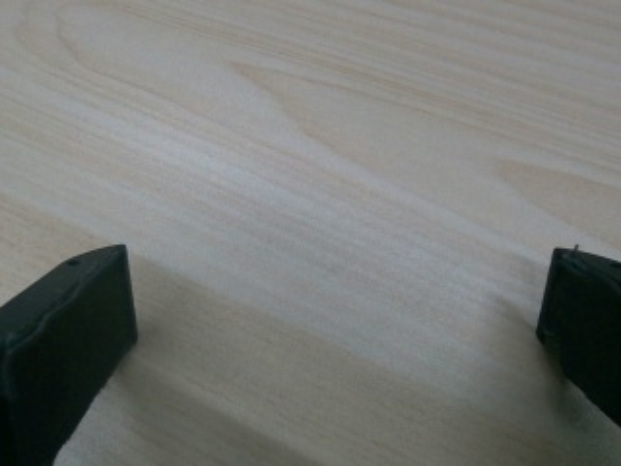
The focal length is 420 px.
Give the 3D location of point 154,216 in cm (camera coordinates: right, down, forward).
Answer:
(-4.1, -0.4, 11.1)

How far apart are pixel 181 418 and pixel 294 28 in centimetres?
12.6

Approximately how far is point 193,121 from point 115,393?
78mm

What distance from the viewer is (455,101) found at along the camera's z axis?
13.2 centimetres

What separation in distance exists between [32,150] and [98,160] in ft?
0.07

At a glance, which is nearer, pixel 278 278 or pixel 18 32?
pixel 278 278

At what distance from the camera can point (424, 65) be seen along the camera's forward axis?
0.457 ft

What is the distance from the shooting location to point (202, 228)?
11.0 centimetres

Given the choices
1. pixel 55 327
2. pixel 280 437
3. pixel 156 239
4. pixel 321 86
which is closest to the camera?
pixel 55 327

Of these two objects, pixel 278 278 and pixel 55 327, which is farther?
pixel 278 278

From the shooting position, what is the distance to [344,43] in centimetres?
14.3

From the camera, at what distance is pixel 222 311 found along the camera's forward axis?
0.327 feet

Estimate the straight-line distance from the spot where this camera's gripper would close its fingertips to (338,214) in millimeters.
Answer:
12

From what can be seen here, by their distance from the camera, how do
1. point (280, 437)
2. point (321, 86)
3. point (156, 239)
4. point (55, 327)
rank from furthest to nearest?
point (321, 86) > point (156, 239) > point (280, 437) > point (55, 327)

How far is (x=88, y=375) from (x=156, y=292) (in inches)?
1.37

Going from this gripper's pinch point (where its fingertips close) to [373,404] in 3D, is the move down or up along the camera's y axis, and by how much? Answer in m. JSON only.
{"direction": "down", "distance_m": 0.031}

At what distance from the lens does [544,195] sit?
0.386 ft

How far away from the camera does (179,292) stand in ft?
0.33

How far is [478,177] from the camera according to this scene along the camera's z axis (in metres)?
0.12

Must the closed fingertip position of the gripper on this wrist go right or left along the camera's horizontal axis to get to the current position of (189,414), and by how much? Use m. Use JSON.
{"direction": "left", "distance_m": 0.031}

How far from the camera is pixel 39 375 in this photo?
0.184 feet

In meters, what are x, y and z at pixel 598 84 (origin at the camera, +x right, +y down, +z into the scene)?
(0.093, -0.048, 0.138)

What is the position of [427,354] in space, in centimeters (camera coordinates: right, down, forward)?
(2.7, 2.8, 9.7)

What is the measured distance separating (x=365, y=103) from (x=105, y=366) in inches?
3.98

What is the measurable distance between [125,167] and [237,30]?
0.07m

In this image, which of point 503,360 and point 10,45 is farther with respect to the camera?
point 10,45

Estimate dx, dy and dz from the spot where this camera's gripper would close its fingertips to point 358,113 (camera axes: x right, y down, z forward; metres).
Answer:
(0.009, -0.043, 0.017)
